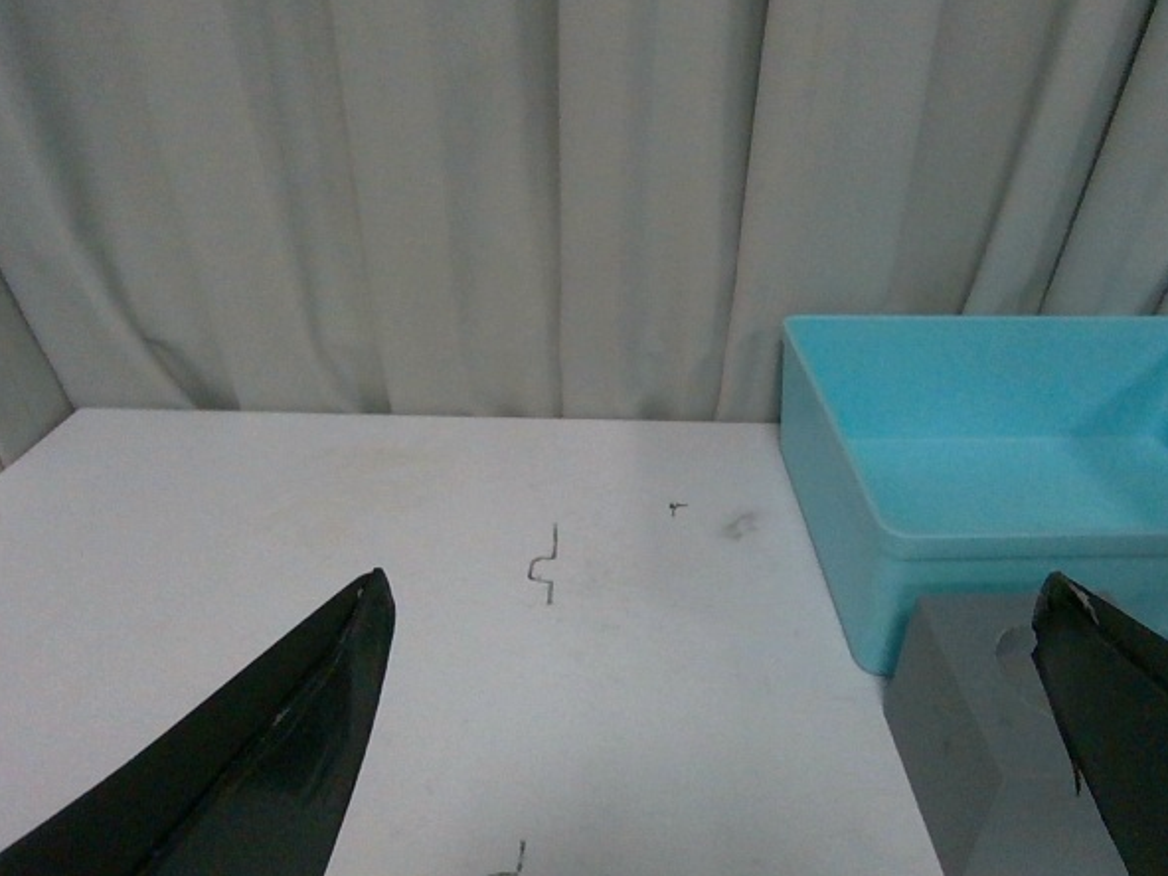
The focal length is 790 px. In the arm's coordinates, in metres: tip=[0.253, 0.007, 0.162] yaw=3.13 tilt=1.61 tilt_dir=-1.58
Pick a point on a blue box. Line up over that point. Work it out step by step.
Blue box: pixel (864, 523)
Where the gripper would land: below the picture
Error right in the picture: about 0.114 m
Error up in the picture: about 0.236 m
Picture right, in the arm's axes = (cos(yaw), sin(yaw)) = (cos(3.13), sin(3.13)) = (-1.000, 0.012)
Picture up, in the arm's axes = (-sin(yaw), cos(yaw)) = (-0.012, -1.000)
Move = error right * picture right + error up * picture up = 0.114 * (-1.000, 0.012) + 0.236 * (-0.012, -1.000) = (-0.117, -0.235) m
New position = tip + move = (0.253, 0.007) + (-0.117, -0.235) = (0.136, -0.228) m
Distance to move = sqrt((-0.117)^2 + (-0.235)^2) = 0.263 m
Lined up before the move (within 0.02 m)? 0.263 >= 0.02, so no
